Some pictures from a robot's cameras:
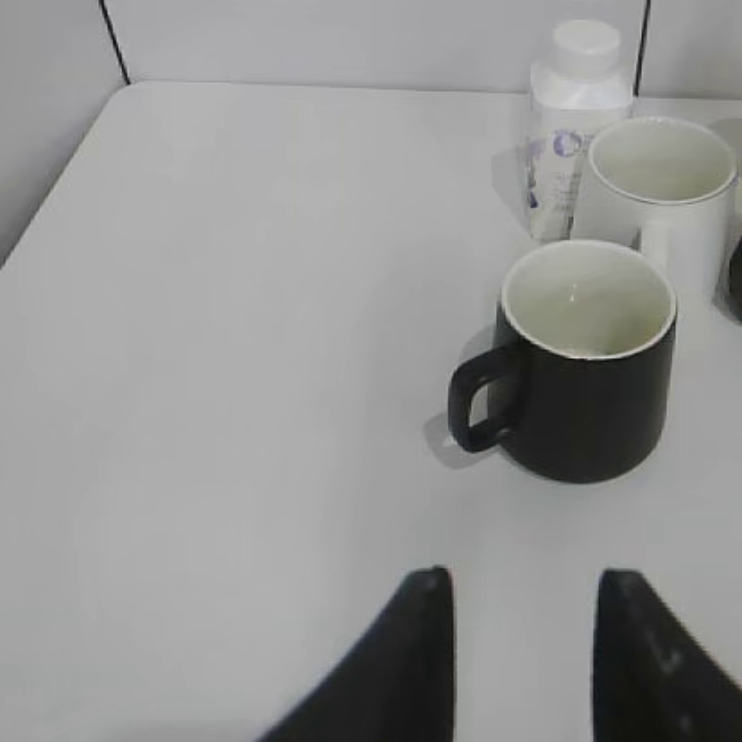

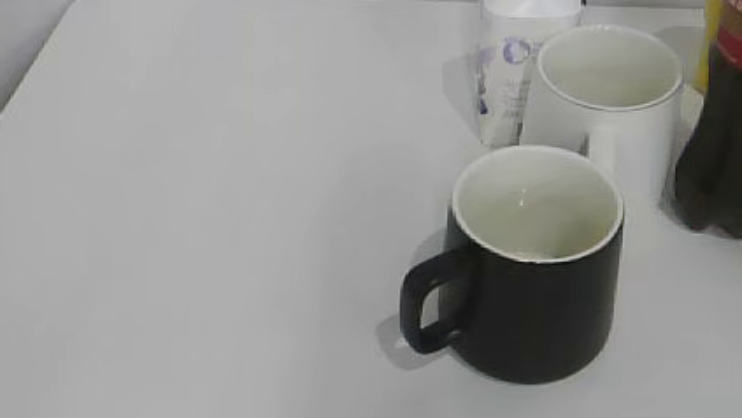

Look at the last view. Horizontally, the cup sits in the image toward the right.
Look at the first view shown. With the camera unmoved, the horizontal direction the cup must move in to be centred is left.
